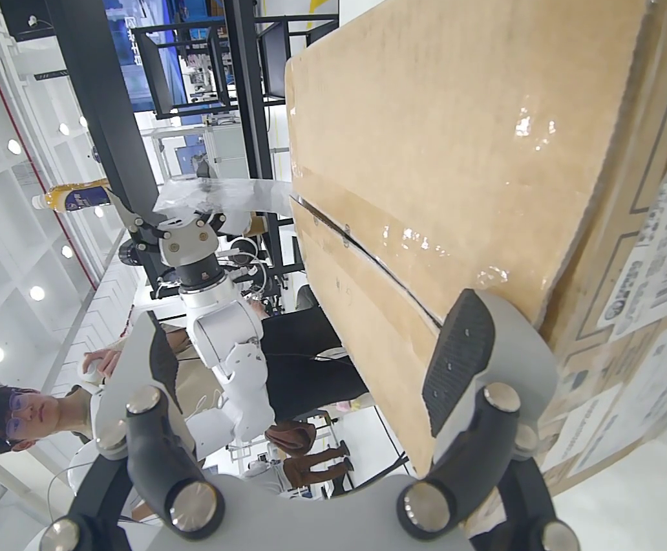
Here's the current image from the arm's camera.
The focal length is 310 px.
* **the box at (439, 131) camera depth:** 10.8 cm
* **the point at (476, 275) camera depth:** 10.6 cm
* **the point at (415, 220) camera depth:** 13.3 cm
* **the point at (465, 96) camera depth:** 9.4 cm
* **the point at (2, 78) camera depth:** 343.5 cm
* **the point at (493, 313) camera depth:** 8.6 cm
